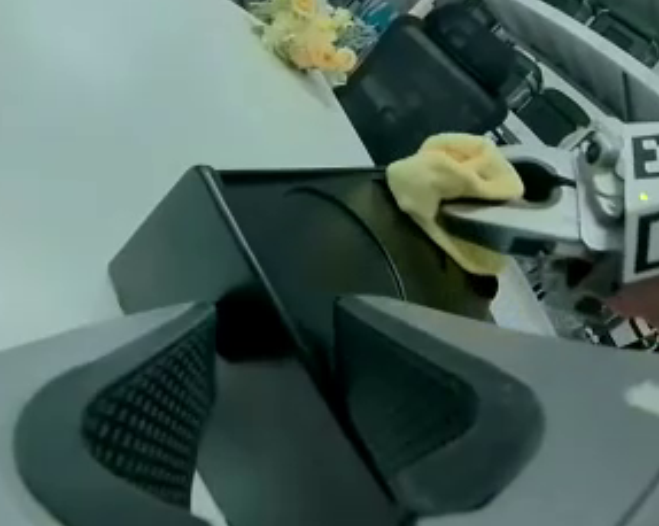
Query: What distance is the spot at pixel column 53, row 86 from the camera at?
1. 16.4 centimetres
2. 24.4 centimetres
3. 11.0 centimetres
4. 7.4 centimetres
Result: 1
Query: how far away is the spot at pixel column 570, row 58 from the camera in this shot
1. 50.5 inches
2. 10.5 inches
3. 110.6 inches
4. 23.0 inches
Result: 1
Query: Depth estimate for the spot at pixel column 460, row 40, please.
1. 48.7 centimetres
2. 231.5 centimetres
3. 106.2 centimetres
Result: 3
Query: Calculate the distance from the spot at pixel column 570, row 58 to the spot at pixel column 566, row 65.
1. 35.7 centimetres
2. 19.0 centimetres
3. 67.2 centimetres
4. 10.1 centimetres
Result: 2
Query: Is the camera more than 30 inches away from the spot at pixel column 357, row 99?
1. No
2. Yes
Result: 2
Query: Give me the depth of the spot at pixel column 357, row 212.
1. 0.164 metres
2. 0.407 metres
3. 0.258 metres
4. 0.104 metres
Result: 1
